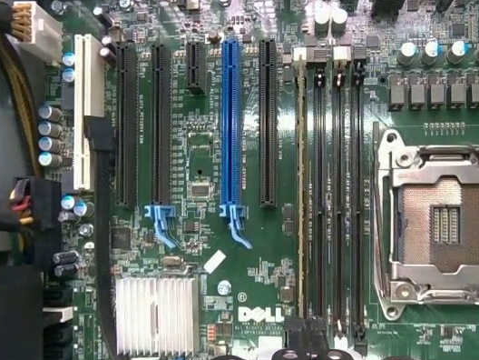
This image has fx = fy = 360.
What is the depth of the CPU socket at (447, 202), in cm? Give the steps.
Actual size ≈ 8.3 cm
Endpoints: (447, 146), (448, 304)
Size in pixels = √((448 - 447)² + (304 - 146)²) = 158 px
Distance from the camera = focal length · actual size / size in pixels = 360 · 8.3 / 158 = 18.9 cm
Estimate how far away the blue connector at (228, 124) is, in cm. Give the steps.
Actual size ≈ 10.7 cm
Endpoints: (224, 42), (235, 240)
Size in pixels = √((235 - 224)² + (240 - 42)²) = 198 px
Distance from the camera = focal length · actual size / size in pixels = 360 · 10.7 / 198 = 19.5 cm
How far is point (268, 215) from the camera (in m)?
0.200
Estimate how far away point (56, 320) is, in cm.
19.8
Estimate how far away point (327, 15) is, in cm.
19.1
